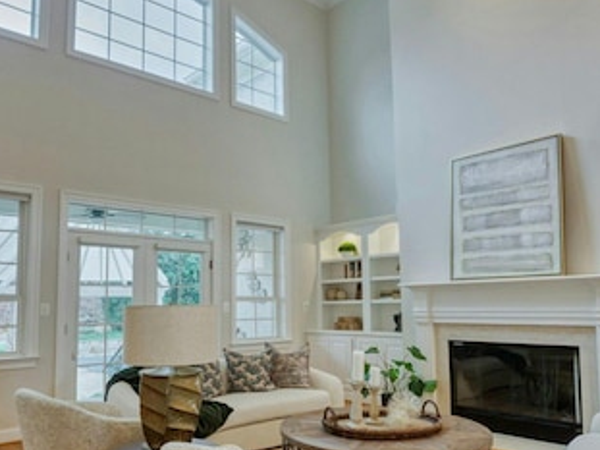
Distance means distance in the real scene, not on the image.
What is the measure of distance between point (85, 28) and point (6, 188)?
1997mm

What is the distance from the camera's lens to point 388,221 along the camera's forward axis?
274 inches

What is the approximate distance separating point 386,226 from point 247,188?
189 cm

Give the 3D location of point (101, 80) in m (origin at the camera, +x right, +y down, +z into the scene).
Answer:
(-2.10, -1.51, 5.55)

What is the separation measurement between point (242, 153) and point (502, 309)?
11.7 ft

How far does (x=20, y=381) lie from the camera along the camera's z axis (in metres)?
4.68

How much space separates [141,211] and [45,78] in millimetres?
1618

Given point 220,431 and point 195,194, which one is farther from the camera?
point 195,194

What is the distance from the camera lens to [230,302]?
646cm

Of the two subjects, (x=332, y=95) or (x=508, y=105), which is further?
(x=332, y=95)

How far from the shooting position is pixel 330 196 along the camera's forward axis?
7.80 meters

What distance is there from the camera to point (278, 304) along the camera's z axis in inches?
281

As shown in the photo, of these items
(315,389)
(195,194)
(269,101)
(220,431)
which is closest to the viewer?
(220,431)

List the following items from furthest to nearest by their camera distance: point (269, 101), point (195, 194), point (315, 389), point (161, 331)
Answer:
point (269, 101), point (195, 194), point (315, 389), point (161, 331)

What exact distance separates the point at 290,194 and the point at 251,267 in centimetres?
115

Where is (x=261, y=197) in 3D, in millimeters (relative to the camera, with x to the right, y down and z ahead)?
(-520, -340, 6938)

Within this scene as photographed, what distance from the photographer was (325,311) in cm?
749

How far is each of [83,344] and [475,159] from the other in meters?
4.15

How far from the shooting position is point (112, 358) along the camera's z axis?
17.7ft

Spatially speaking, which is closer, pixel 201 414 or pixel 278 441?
pixel 201 414

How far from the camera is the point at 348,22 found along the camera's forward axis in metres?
7.97

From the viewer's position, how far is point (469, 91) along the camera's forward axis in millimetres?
5321

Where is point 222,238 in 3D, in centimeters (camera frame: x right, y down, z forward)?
(-95, 17, 642)
